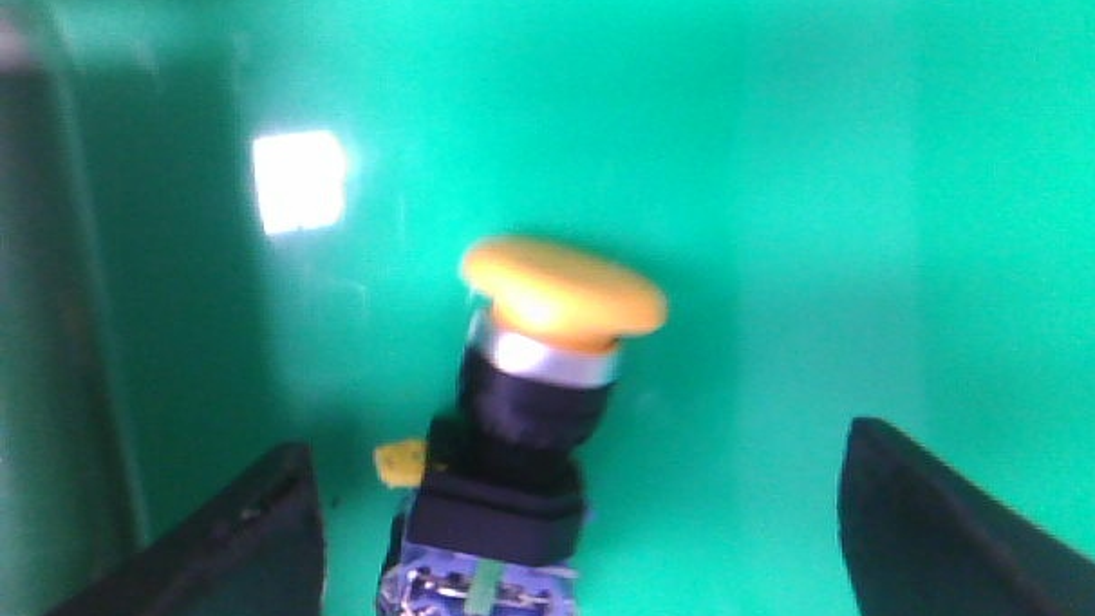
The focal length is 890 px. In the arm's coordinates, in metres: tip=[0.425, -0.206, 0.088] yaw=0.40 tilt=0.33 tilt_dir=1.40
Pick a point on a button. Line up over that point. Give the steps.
Button: at (526, 443)
Where the gripper would land: (554, 425)
Offset right in the picture ≈ -0.005 m
Offset up in the picture ≈ -0.003 m
Picture right, in the arm's axes = (cos(yaw), sin(yaw)) = (cos(0.40), sin(0.40)) = (0.921, 0.389)
Picture up, in the arm's axes = (-sin(yaw), cos(yaw)) = (-0.389, 0.921)
Move = offset right × picture right + offset up × picture up = -0.005 × (0.921, 0.389) + (-0.003) × (-0.389, 0.921) = (-0.003, -0.005) m
New position = tip + move = (0.425, -0.206) + (-0.003, -0.005) = (0.422, -0.211) m
Distance to move = √((-0.003)² + (-0.005)²) = 0.006 m
Lined up to begin with (within 0.02 m)? 0.006 < 0.02, so yes
